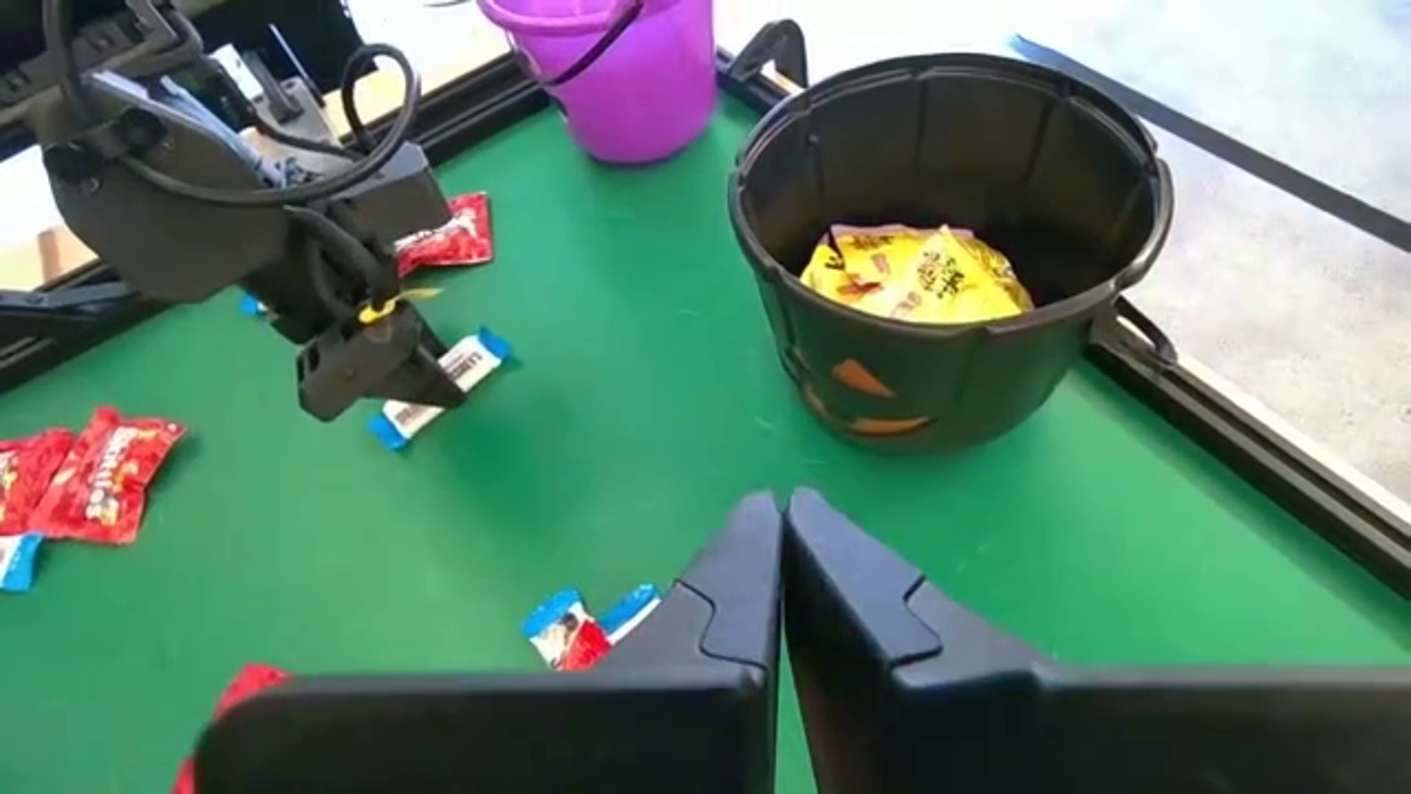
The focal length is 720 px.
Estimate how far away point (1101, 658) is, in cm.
31.4
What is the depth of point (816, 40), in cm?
67.4
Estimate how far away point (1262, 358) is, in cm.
131.2
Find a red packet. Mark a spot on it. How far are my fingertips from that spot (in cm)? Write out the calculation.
Where the fingertips would meet: pixel (786, 520), depth ≈ 10.9 cm
Red packet: pixel (95, 497), depth ≈ 42.0 cm
Forward = object depth − fingertip depth = 42.0 − 10.9 = 31.1 cm
Right of the fingertips ≈ -37.9 cm
Down from the fingertips ≈ 4.0 cm
Distance = √(forward² + right² + down²) = √(31.1² + (-37.9)² + 4.0²) = 49.2 cm
